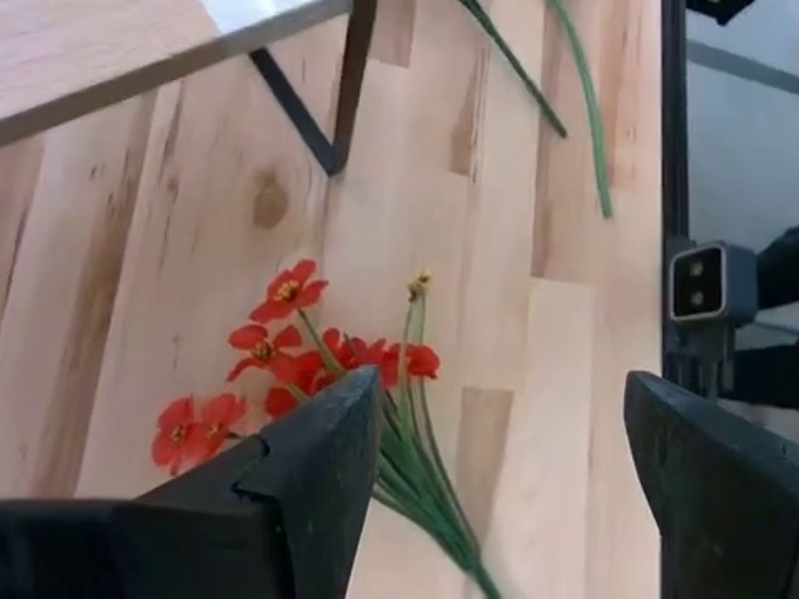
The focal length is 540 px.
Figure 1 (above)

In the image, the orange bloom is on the left.
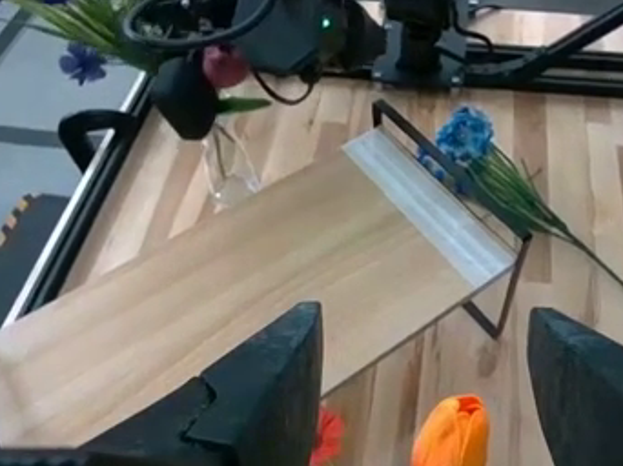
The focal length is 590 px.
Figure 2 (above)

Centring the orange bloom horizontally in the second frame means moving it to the left.
